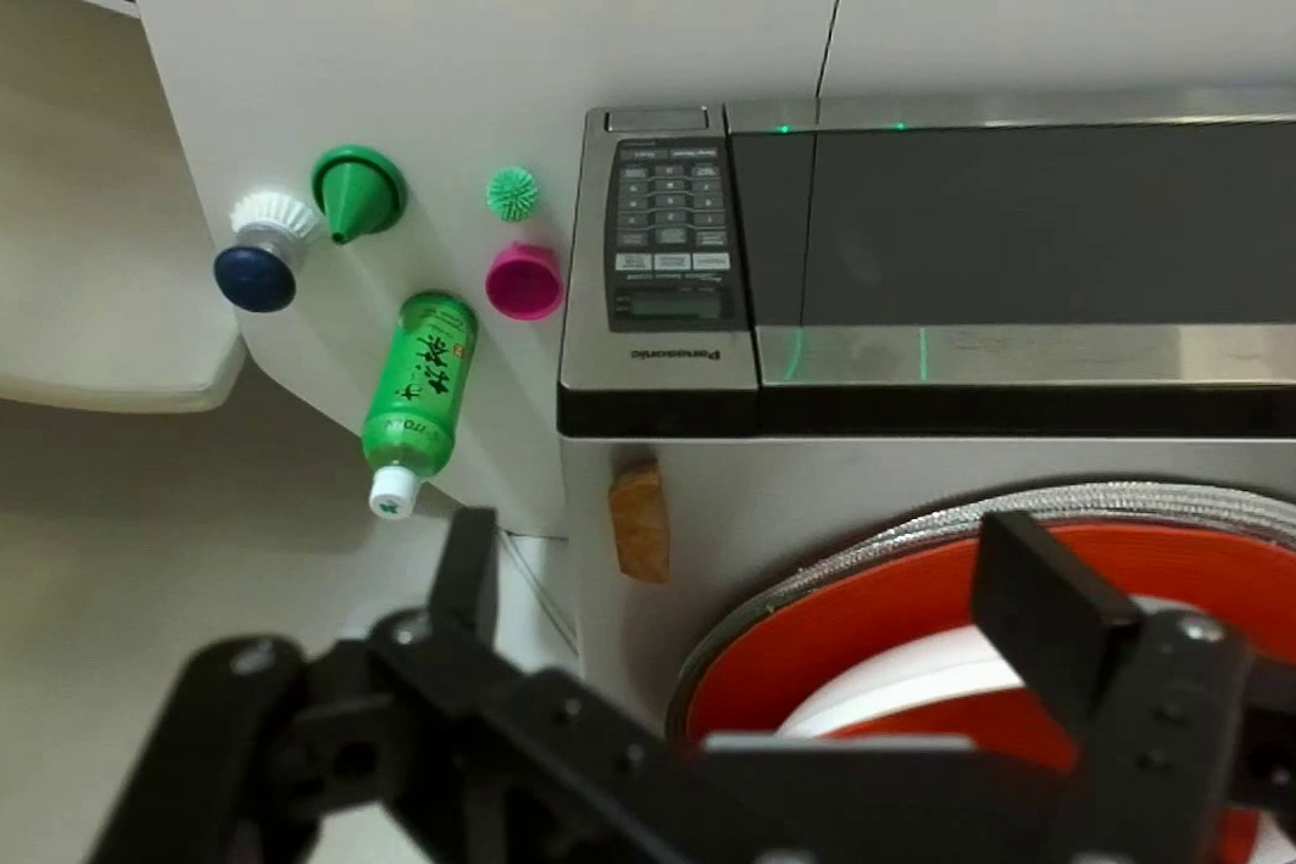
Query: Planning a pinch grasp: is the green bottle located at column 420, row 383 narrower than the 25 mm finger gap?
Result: No.
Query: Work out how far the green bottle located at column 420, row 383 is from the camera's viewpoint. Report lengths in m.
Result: Roughly 0.659 m.
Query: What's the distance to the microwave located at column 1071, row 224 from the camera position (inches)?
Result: Roughly 17.9 in.
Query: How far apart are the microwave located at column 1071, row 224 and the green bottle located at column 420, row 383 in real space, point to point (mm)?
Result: Roughly 424 mm.
